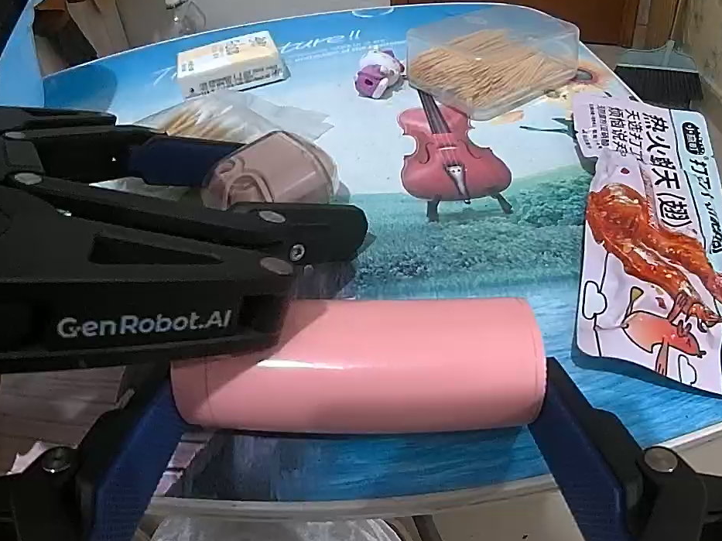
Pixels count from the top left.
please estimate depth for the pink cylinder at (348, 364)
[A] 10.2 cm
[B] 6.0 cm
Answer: [A]
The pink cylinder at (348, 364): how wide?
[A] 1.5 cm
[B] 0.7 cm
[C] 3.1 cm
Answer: [C]
